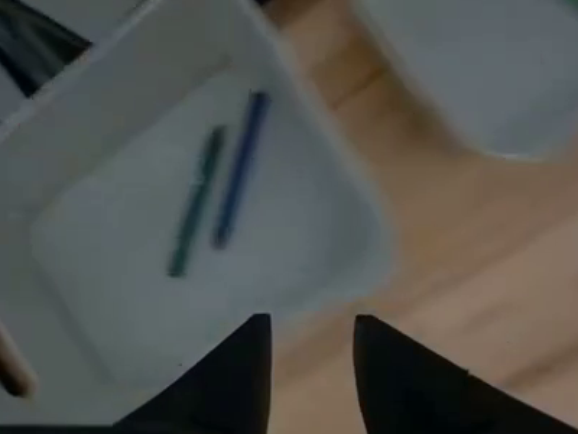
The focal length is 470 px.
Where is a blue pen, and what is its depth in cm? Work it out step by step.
Location: (260, 99)
Opposite edges: (217, 248), (261, 93)
Span in the image = √((261 − 217)² + (248 − 93)²) = 161 px
Actual span ≈ 8.7 cm
Distance from the camera = focal length × actual span / span in the image = 470 × 8.7 / 161 = 25.4 cm
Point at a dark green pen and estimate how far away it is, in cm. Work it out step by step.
Location: (214, 139)
Opposite edges: (174, 277), (219, 126)
Span in the image = √((219 − 174)² + (277 − 126)²) = 158 px
Actual span ≈ 8.9 cm
Distance from the camera = focal length × actual span / span in the image = 470 × 8.9 / 158 = 26.5 cm
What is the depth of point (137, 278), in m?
0.273
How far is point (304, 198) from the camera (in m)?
0.255
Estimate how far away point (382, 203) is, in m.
0.250
